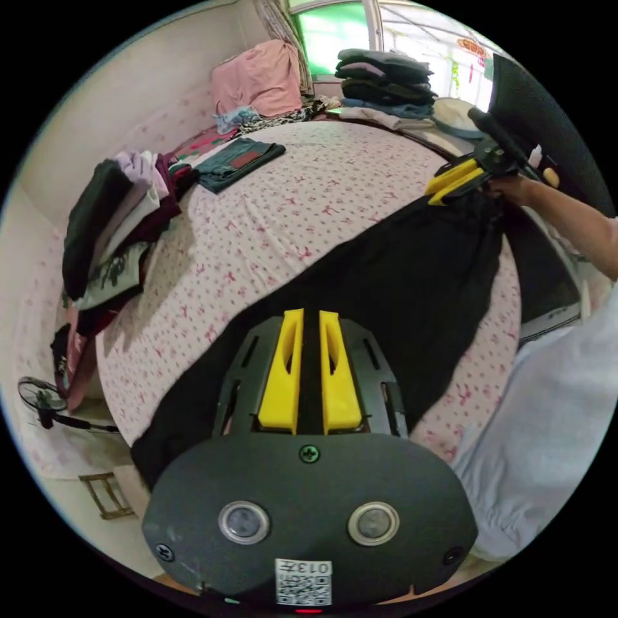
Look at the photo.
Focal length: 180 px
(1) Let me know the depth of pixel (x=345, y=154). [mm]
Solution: 452 millimetres
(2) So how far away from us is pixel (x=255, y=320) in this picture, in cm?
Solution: 29.7 centimetres
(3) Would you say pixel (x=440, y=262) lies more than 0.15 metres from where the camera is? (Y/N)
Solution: Y
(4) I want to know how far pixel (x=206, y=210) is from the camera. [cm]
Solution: 44.7 centimetres
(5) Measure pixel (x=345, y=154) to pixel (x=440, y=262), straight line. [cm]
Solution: 47.3 centimetres
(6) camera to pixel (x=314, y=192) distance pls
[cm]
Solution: 39.7 centimetres
